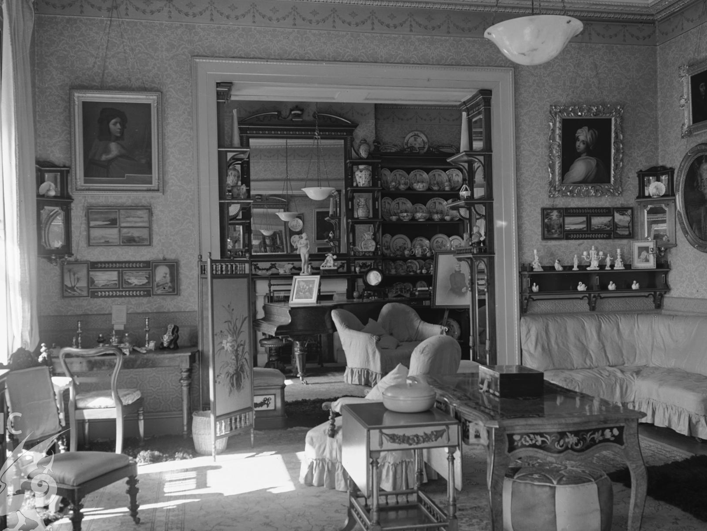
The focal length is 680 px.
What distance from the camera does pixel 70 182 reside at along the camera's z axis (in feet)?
23.1

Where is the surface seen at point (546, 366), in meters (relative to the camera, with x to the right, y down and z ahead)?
(2.14, 1.11, 7.51)

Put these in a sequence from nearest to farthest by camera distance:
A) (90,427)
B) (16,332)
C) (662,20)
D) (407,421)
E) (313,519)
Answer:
(407,421) → (313,519) → (16,332) → (90,427) → (662,20)

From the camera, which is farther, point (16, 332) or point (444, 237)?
point (444, 237)

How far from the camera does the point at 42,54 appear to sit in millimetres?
6986

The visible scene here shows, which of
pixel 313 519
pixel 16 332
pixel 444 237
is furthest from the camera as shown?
pixel 444 237

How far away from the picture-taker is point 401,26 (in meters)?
7.74

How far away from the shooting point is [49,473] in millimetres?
4062

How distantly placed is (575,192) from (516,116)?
1168 millimetres

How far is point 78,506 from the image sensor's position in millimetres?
4037

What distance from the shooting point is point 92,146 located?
23.2ft

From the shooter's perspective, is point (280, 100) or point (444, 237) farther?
point (444, 237)

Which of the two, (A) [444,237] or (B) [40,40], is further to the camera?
(A) [444,237]

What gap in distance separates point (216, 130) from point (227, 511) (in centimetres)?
410

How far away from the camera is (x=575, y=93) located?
322 inches

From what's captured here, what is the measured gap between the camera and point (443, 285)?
10.9m

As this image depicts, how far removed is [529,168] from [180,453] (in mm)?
5013

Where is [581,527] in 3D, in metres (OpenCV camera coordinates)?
(1.31, 1.51, 3.88)

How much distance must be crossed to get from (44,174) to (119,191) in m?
0.72

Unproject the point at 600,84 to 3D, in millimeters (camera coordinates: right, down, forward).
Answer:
(3000, -2192, 8251)

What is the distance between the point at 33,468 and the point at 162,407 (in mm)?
3041

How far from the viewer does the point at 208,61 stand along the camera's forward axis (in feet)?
23.9

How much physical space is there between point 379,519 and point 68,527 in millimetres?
2190
